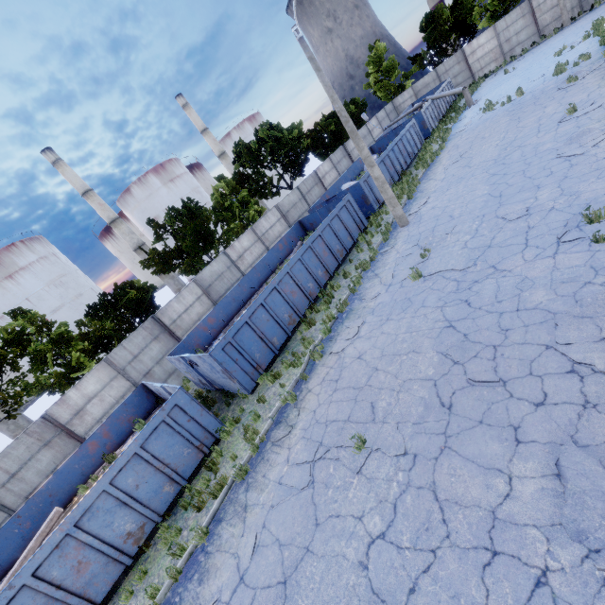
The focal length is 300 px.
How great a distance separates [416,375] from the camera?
706 cm

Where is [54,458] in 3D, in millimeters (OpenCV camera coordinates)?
(-10017, 6315, 12211)

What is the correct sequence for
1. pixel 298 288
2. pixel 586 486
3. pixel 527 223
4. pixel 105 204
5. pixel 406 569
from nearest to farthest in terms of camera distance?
pixel 586 486 < pixel 406 569 < pixel 527 223 < pixel 298 288 < pixel 105 204

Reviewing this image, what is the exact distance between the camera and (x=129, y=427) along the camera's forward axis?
11828mm

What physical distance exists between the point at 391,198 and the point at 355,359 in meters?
8.43

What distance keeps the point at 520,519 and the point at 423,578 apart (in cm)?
156

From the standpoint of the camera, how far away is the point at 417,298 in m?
9.37

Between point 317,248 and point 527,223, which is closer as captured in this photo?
point 527,223

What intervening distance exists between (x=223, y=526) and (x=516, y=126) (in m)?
21.0

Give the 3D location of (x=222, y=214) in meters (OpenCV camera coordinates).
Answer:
(-5.48, -6.06, 20.75)

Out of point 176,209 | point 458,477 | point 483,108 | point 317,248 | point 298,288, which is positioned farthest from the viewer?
point 483,108

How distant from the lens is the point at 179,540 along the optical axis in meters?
7.64

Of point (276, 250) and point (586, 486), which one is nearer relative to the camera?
point (586, 486)

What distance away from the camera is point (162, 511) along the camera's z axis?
8.39 metres

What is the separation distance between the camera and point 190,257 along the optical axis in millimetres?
22578

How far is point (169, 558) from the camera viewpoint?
7379mm

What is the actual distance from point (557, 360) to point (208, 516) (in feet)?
27.3

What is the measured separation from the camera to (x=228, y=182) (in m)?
25.3

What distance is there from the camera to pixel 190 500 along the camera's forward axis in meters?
7.81

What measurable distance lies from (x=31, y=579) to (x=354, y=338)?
9.50 metres

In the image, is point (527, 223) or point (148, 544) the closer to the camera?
point (148, 544)

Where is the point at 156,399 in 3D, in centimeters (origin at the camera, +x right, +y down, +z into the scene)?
(-597, 396, 1238)

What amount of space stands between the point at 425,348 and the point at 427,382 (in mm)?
1076
